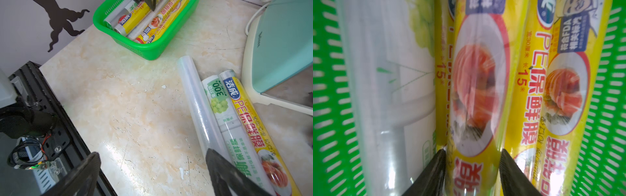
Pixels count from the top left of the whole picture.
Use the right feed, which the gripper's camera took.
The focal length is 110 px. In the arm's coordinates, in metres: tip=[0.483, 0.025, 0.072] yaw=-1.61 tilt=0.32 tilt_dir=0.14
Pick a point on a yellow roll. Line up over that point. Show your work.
Yellow roll: pixel (476, 85)
Spot straight below the gripper: (470, 155)
Gap right in the picture ≈ 0.005 m
Gap up in the picture ≈ 0.060 m
Picture right, in the arm's axes = (cos(yaw), sin(yaw)) = (cos(-1.61), sin(-1.61)) = (-0.039, -0.999)
Picture up, in the arm's axes = (-sin(yaw), cos(yaw)) = (0.999, -0.039)
Move = gap right · picture right + gap up · picture up = 0.005 · (-0.039, -0.999) + 0.060 · (0.999, -0.039) = (0.060, -0.007) m
Target = tip + move = (0.483, 0.025) + (0.060, -0.007) = (0.543, 0.018) m
Length of the move = √(0.060² + (-0.007)²) = 0.060 m
Already lined up (within 0.02 m)? 0.060 ≥ 0.02, so no
